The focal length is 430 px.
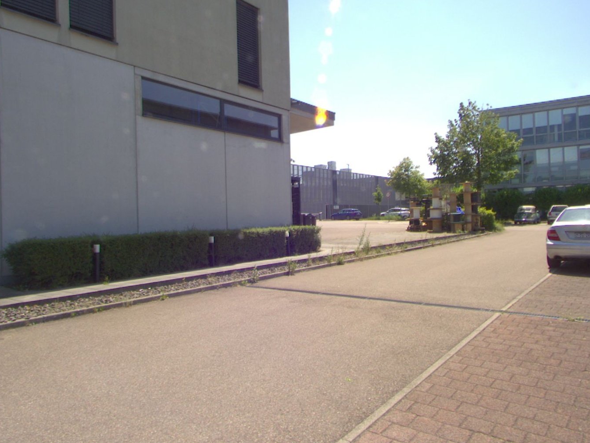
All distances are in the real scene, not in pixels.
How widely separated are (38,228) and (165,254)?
2.54m

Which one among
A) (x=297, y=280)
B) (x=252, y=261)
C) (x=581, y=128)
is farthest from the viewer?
(x=581, y=128)

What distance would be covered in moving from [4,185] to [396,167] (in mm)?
43758

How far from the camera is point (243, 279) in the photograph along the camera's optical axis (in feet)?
31.2

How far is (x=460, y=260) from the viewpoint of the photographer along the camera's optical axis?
41.6 feet

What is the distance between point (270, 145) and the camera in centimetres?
1440

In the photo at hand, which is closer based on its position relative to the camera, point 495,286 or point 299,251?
point 495,286

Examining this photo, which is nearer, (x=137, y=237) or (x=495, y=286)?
(x=495, y=286)

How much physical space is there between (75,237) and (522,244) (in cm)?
1668

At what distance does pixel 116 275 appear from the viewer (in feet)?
29.4

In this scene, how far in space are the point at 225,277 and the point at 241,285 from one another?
0.46 meters

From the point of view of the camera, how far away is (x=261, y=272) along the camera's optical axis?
34.1 feet

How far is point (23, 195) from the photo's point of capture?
866 centimetres

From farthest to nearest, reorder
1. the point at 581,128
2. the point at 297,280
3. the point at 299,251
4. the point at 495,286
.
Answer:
the point at 581,128
the point at 299,251
the point at 297,280
the point at 495,286

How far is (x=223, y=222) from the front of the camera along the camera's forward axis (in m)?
12.7

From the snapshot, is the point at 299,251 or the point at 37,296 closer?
the point at 37,296

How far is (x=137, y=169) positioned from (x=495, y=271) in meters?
8.99

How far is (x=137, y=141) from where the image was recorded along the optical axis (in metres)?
10.6

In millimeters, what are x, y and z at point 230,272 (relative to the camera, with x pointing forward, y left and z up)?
(9922, 1462, -1123)

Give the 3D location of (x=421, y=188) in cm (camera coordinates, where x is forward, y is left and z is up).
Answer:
(4685, -1388, 351)

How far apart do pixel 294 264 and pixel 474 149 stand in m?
30.2

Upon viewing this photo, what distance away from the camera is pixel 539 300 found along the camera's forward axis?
6778mm

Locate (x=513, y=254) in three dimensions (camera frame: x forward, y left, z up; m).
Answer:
(13.92, -7.08, -1.04)
